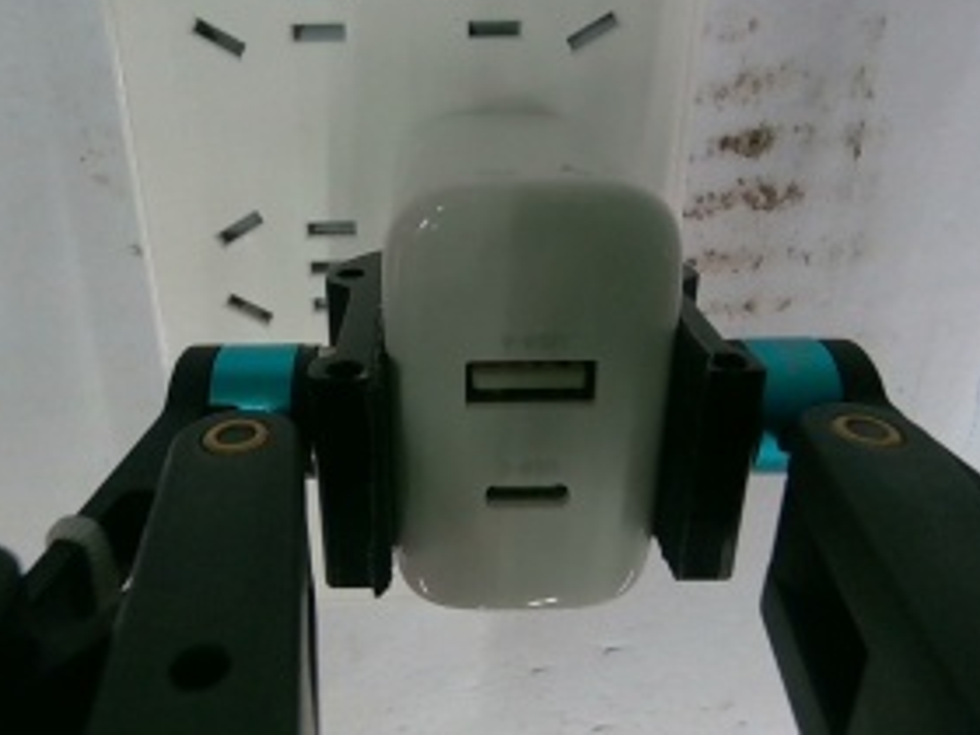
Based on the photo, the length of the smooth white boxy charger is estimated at 2.5 in.
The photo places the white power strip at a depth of 4.2 in.
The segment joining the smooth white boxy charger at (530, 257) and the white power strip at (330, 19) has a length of 2.0 in.
